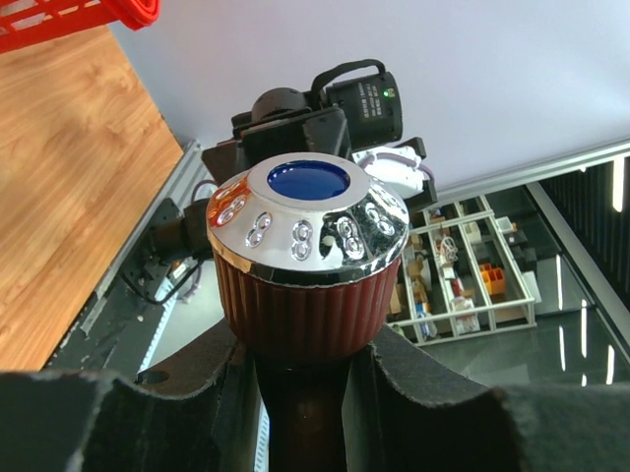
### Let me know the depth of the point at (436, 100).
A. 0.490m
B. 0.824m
B. 0.824m

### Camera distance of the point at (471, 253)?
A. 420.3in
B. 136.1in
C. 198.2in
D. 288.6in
C. 198.2in

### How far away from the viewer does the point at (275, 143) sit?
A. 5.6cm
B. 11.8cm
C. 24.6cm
C. 24.6cm

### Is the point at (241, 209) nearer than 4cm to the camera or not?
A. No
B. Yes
A. No

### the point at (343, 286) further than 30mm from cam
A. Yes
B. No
A. Yes

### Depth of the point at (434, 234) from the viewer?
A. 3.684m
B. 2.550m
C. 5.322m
C. 5.322m

